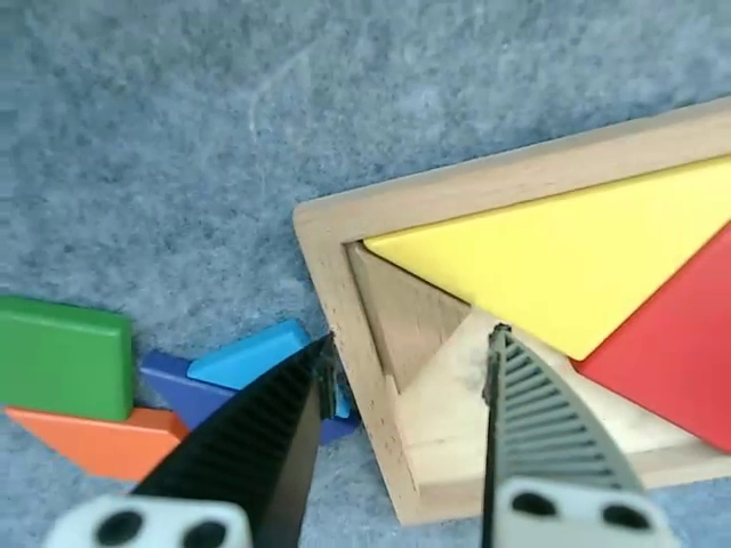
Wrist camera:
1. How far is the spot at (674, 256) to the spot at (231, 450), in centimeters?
Best guess: 10.7 centimeters.
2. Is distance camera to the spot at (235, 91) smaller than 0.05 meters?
no
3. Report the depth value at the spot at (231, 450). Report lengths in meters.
About 0.091 meters from the camera.
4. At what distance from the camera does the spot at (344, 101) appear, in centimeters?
Estimated at 11.3 centimeters.
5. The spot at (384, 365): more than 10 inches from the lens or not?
no
